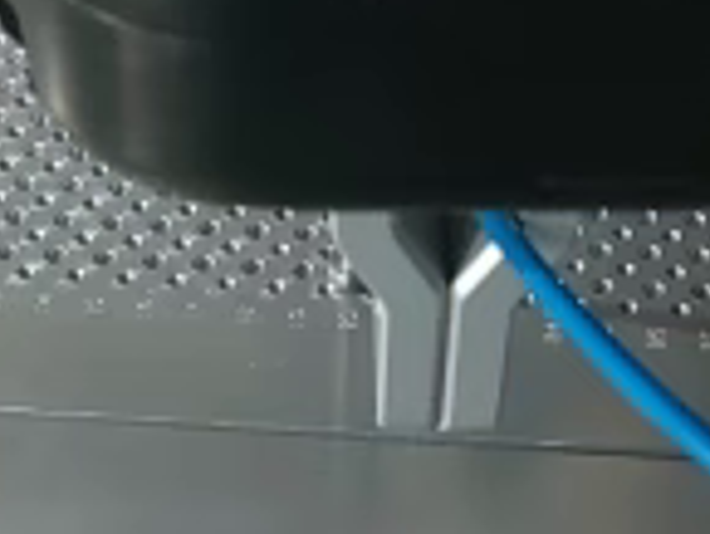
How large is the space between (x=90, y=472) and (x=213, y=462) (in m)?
0.044

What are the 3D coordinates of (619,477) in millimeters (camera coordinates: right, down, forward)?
(95, 75, 531)

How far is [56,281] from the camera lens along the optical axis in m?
0.586

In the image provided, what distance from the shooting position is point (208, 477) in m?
0.526

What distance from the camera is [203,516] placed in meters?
0.514

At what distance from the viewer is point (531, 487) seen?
1.729ft

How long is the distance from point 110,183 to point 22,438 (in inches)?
5.27

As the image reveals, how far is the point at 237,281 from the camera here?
58.9 cm

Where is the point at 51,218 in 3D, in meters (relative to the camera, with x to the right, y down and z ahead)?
(-0.125, -0.020, 0.610)

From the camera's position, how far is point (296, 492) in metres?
0.523

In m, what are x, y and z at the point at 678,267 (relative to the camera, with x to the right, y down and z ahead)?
(0.130, 0.000, 0.602)

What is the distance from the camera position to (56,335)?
56.8 cm

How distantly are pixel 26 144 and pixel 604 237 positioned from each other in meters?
0.248

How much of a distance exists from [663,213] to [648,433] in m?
0.118

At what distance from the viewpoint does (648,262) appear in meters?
0.602

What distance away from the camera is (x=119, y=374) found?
1.823 ft
